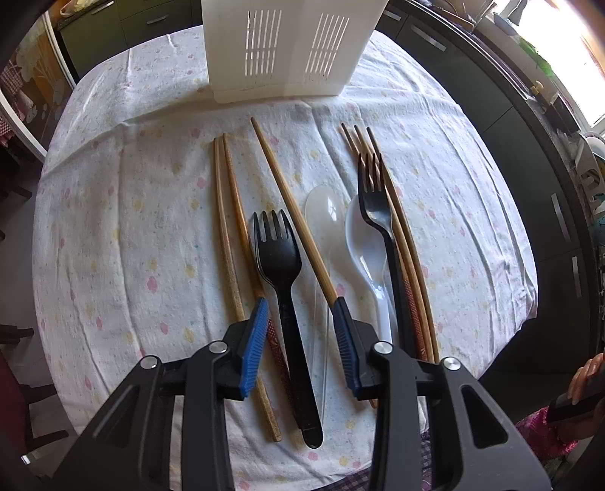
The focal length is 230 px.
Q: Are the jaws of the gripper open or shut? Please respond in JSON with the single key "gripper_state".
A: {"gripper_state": "open"}
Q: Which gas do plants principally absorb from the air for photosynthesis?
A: Carbon dioxide.
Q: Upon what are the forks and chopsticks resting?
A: The forks and chopsticks are resting on a white cloth with a pattern of small coloured spots.
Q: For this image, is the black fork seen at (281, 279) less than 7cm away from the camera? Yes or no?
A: no
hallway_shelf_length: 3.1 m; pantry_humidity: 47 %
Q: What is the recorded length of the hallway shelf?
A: The recorded length of the hallway shelf is 3.1 m.
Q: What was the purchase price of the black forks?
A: The photograph cannot show this.
